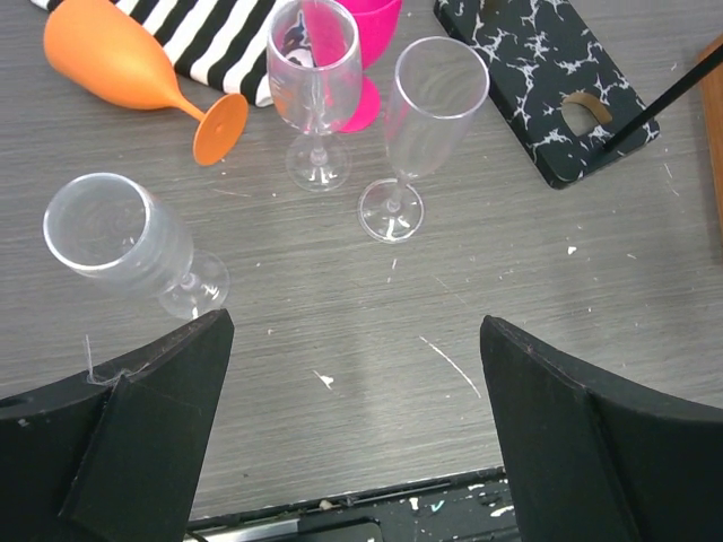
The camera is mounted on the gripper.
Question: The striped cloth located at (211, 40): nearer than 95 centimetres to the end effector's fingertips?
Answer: yes

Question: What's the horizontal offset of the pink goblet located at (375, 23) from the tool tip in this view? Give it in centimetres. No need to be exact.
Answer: 1 centimetre to the right, approximately.

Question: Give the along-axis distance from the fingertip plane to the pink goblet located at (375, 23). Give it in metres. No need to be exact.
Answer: Close to 0.26 metres.

